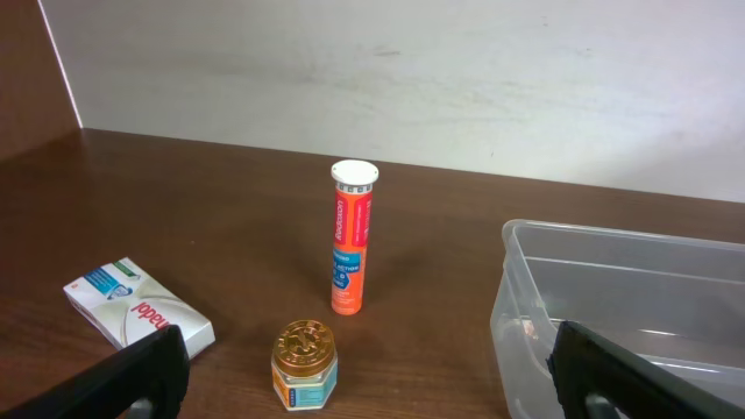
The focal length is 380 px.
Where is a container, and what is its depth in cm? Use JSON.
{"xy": [353, 172], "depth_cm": 27.7}
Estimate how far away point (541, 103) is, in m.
0.57
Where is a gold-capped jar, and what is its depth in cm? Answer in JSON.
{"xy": [304, 354], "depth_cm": 23.6}
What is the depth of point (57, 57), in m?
0.61
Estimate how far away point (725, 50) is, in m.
0.51
